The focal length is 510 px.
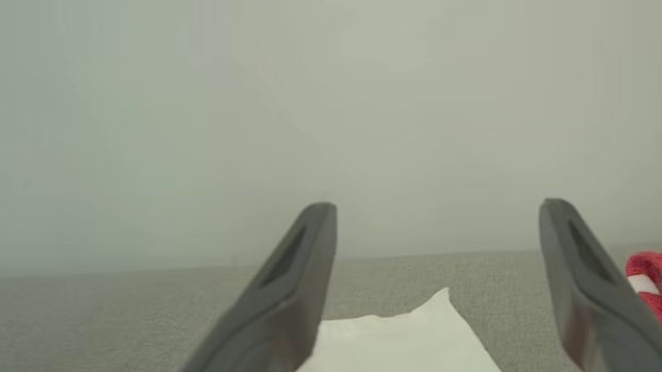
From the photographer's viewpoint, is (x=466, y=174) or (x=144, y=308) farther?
(x=466, y=174)

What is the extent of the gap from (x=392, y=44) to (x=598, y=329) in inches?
18.16

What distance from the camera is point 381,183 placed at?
556 mm

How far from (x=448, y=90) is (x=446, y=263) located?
0.198 m

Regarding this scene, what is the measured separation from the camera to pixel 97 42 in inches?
22.85

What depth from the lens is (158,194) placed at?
626mm

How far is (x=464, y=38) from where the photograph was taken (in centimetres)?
48.2

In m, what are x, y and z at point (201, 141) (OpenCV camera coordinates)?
(-0.134, -0.047, 0.591)

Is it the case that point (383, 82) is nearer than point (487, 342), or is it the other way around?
point (487, 342)

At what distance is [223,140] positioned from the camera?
584 mm

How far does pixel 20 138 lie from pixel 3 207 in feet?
0.313

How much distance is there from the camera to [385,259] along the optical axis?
1.341ft

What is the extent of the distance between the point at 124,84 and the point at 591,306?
1.920ft

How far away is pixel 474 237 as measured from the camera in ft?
1.798

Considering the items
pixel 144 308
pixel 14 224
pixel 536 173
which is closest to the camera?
pixel 144 308

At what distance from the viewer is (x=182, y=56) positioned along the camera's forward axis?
1.844ft

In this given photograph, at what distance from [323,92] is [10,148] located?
1.189ft

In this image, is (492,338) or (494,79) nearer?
(492,338)

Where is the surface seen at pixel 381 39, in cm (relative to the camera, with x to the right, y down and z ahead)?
(4.8, -14.3, 50.3)

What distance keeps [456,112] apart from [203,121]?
0.265 m

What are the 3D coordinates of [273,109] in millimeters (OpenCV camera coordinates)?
(-57, -78, 557)

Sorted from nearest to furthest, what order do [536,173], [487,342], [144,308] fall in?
[487,342]
[144,308]
[536,173]

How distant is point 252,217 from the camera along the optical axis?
1.994ft
